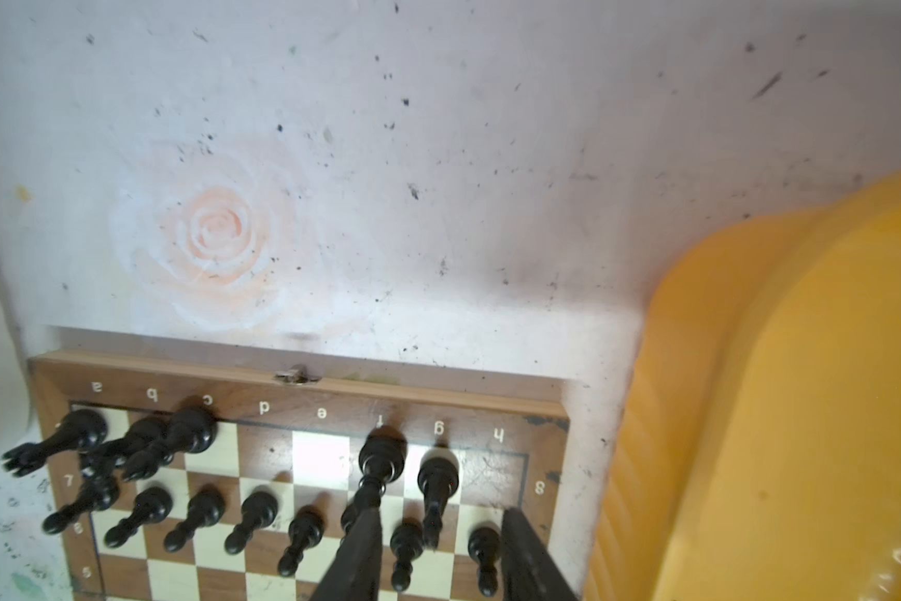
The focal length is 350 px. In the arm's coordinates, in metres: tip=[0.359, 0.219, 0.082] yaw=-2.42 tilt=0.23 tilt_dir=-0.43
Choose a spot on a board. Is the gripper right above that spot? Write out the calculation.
Board: pixel (290, 433)
Spot straight below the gripper: (450, 420)
Error right in the image ≈ -0.070 m
Error up in the image ≈ -0.008 m
Image right, in the arm's axes = (cos(yaw), sin(yaw)) = (cos(-2.42), sin(-2.42)) = (-0.751, -0.661)
Image up, in the arm's axes = (-sin(yaw), cos(yaw)) = (0.661, -0.751)
Move = error right × image right + error up × image up = -0.070 × (-0.751, -0.661) + (-0.008) × (0.661, -0.751) = (0.047, 0.052) m
Target = tip + move = (0.359, 0.219) + (0.047, 0.052) = (0.406, 0.271) m
Distance to move = √(0.047² + 0.052²) = 0.070 m
Lined up (within 0.02 m)? 0.070 ≥ 0.02, so no
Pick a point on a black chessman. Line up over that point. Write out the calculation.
Black chessman: pixel (307, 526)
Spot straight below the gripper: (450, 420)
Error right in the image ≈ -0.063 m
Error up in the image ≈ -0.049 m
Image right, in the arm's axes = (cos(yaw), sin(yaw)) = (cos(-2.42), sin(-2.42)) = (-0.751, -0.661)
Image up, in the arm's axes = (-sin(yaw), cos(yaw)) = (0.661, -0.751)
Move = error right × image right + error up × image up = -0.063 × (-0.751, -0.661) + (-0.049) × (0.661, -0.751) = (0.015, 0.078) m
Target = tip + move = (0.359, 0.219) + (0.015, 0.078) = (0.374, 0.297) m
Distance to move = √(0.015² + 0.078²) = 0.079 m
Lined up before the move (within 0.02 m)? 0.079 ≥ 0.02, so no
